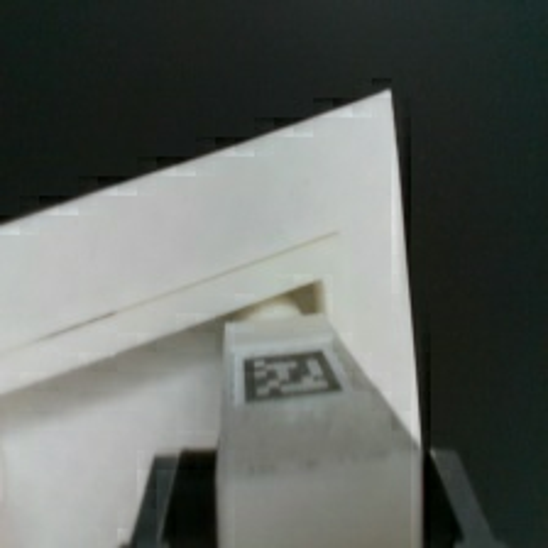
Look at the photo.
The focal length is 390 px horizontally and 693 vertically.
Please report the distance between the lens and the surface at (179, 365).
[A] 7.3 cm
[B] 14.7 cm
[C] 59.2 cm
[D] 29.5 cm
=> B
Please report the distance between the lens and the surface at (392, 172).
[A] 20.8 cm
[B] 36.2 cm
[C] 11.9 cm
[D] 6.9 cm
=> C
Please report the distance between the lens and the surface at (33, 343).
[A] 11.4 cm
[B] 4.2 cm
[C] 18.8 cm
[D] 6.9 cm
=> A
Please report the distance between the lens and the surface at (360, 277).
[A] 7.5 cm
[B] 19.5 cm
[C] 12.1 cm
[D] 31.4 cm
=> C
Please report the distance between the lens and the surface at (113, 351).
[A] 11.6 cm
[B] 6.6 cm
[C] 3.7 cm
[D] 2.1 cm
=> A
